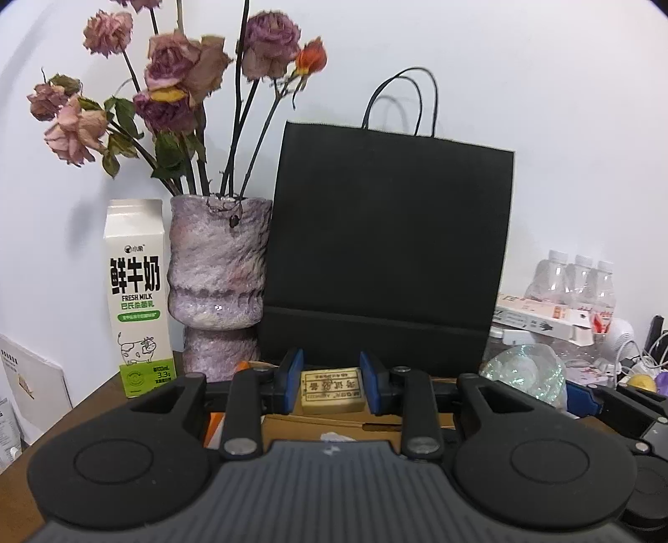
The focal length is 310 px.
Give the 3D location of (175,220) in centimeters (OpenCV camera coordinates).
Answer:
(-17.4, -6.4, 31.1)

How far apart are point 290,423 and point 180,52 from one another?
378 millimetres

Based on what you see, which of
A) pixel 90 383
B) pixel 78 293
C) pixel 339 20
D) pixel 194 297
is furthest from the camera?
pixel 90 383

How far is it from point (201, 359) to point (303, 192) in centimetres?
23.2

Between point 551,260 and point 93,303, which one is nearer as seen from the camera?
point 551,260

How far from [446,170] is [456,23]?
314mm

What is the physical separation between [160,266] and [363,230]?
0.726 feet

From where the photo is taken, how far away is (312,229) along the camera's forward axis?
314 mm

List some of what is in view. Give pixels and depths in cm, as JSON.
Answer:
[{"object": "black paper bag", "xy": [388, 255], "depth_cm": 31.4}, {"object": "open cardboard box", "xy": [334, 423], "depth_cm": 32.3}, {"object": "small tan eraser block", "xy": [331, 390], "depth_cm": 13.2}, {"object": "milk carton", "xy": [139, 292], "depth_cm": 29.4}]

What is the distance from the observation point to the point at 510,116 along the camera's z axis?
37.1cm

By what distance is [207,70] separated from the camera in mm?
209

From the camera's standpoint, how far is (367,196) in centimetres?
30.5

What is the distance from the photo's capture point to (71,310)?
0.48 meters

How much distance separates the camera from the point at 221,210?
0.967 feet

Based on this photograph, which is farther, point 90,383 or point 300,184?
point 90,383

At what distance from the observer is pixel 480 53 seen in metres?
0.35

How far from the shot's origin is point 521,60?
1.136 ft

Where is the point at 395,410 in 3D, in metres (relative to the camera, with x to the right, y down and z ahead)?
(0.022, 0.045, 0.099)
